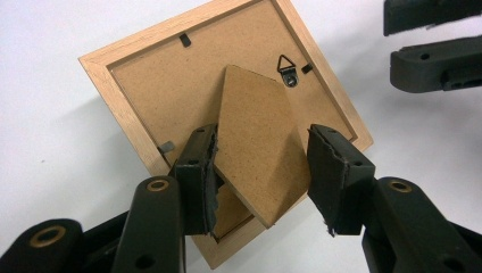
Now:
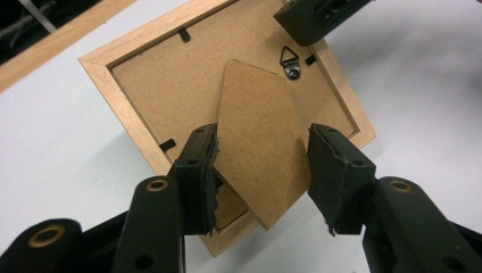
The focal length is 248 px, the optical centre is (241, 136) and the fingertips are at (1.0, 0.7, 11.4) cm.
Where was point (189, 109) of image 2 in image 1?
[188, 112]
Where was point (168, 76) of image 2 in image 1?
[168, 79]
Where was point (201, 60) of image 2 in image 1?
[201, 65]
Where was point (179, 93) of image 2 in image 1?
[178, 96]
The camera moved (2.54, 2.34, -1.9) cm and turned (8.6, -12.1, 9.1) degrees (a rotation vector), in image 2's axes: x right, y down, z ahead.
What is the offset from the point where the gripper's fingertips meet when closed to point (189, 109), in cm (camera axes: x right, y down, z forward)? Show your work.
Match in image 1: (188, 112)
Lens distortion: small
Corrected for the turn = (188, 112) rotated by (-8.6, 12.1, -9.1) degrees = (241, 154)
Shift in x = 241 - 189 = 52 px
Pixels from centre = 241 - 241 = 0 px
Depth = (focal length × move right - pixels from centre × move ahead) / shift = (248 × 2.54 - 0 × (-1.9)) / 52 = (629.92 - 0) / 52 = 629.92 / 52 = 12.1 cm
Right of the camera = (x - centre x) × depth / focal length = (189 - 241) × 12.1 / 248 = -2.5 cm
Down from the camera = (y - centre y) × depth / focal length = (109 - 136) × 12.1 / 248 = -1.3 cm
From the fingertips = (right, down, depth) - fingertips = (-2.5, -1.3, 12.1) - (1.0, 0.7, 11.4) = (-3.5, -2.0, 0.7) cm
If I closed now, would that point be between the fingertips? maybe
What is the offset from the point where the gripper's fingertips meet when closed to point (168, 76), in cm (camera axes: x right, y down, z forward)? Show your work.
Match in image 1: (168, 79)
Lens distortion: small
Corrected for the turn = (168, 79) rotated by (-8.6, 12.1, -9.1) degrees = (218, 126)
Shift in x = 218 - 168 = 50 px
Pixels from centre = 218 - 241 = -23 px
Depth = (focal length × move right - pixels from centre × move ahead) / shift = (248 × 2.54 - (-23) × (-1.9)) / 50 = (629.92 - 43.7) / 50 = 586.22 / 50 = 11.7 cm
Right of the camera = (x - centre x) × depth / focal length = (168 - 241) × 11.7 / 248 = -3.4 cm
Down from the camera = (y - centre y) × depth / focal length = (76 - 136) × 11.7 / 248 = -2.8 cm
From the fingertips = (right, down, depth) - fingertips = (-3.4, -2.8, 11.7) - (1.0, 0.7, 11.4) = (-4.4, -3.5, 0.3) cm
If I closed now, would that point be between the fingertips? no
